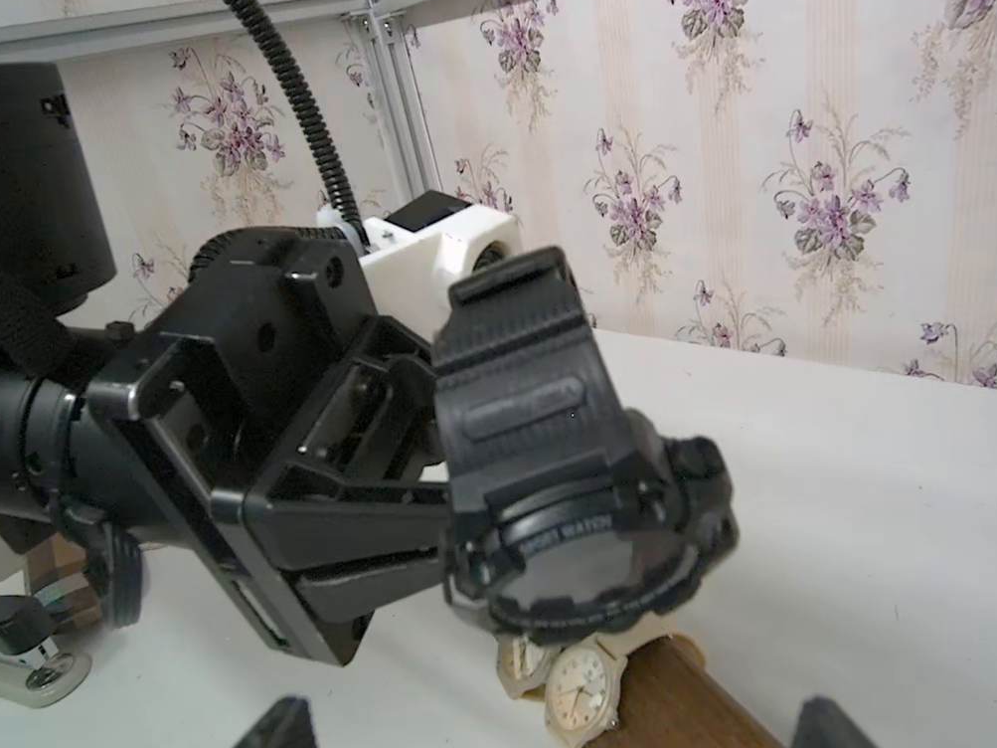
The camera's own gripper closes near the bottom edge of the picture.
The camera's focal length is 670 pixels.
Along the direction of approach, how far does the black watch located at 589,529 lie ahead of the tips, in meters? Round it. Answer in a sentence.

Looking down the gripper's axis, the fingertips are behind the black watch located at 589,529 by 0.02 m.

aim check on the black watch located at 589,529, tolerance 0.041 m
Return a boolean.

true

